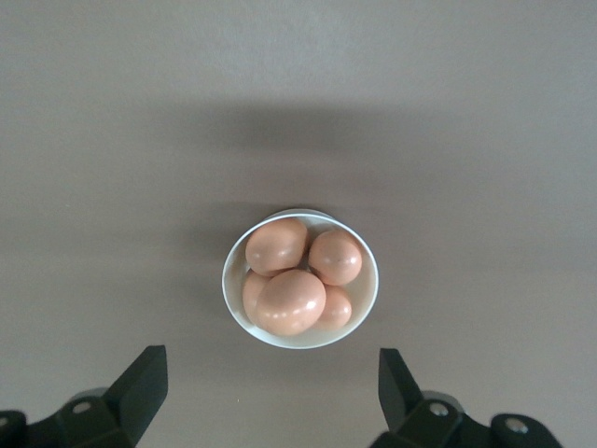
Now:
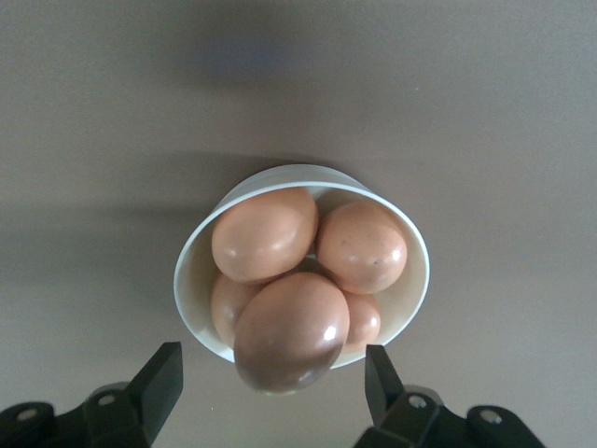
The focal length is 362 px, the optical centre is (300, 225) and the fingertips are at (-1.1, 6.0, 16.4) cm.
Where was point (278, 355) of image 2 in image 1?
[280, 313]
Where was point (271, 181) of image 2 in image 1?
[280, 215]
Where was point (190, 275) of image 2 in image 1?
[231, 274]
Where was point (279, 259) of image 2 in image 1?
[283, 260]
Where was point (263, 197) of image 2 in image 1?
[275, 223]
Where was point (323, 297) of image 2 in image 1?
[308, 281]
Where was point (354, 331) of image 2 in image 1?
[331, 312]
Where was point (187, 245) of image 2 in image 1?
[231, 252]
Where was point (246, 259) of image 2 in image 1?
[264, 259]
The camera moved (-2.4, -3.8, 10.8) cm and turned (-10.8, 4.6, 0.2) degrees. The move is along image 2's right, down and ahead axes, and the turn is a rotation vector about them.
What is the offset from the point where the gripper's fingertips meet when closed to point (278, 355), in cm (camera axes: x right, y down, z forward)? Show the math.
In image 1: (280, 313)
Lens distortion: small
Without the rotation = (280, 313) rotated by (10.8, -4.6, -0.2) degrees = (252, 244)
Shift in y = 244 - 355 = -111 px
Pixels from centre = 244 - 225 = 19 px
Depth = (focal length × move down - pixels from centre × move ahead) / shift = (362 × (-3.8) - 19 × 10.8) / (-111) = (-1375.6 - 205.2) / (-111) = -1580.8 / (-111) = 14.2 cm
Right of the camera = (x - centre x) × depth / focal length = (278 - 300) × 14.2 / 362 = -0.9 cm
Down from the camera = (y - centre y) × depth / focal length = (355 - 225) × 14.2 / 362 = 5.1 cm
Offset = (right, down, depth) - fingertips = (-0.9, 5.1, 14.2) - (-1.1, 6.0, 16.4) = (0.2, -0.9, -2.2) cm
If I closed now, would that point be between the fingertips? maybe
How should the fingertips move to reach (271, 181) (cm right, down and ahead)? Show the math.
In image 1: (280, 215)
Lens distortion: small
Without the rotation = (280, 215) rotated by (10.8, -4.6, -0.2) degrees = (250, 145)
Shift in y = 145 - 181 = -36 px
Pixels from centre = 145 - 225 = -80 px
Depth = (focal length × move down - pixels from centre × move ahead) / shift = (362 × (-3.8) - (-80) × 10.8) / (-36) = (-1375.6 - (-864)) / (-36) = -511.6 / (-36) = 14.2 cm
Right of the camera = (x - centre x) × depth / focal length = (271 - 300) × 14.2 / 362 = -1.1 cm
Down from the camera = (y - centre y) × depth / focal length = (181 - 225) × 14.2 / 362 = -1.7 cm
Offset = (right, down, depth) - fingertips = (-1.1, -1.7, 14.2) - (-1.1, 6.0, 16.4) = (0.0, -7.7, -2.2) cm
If I closed now, would that point be between the fingertips? no
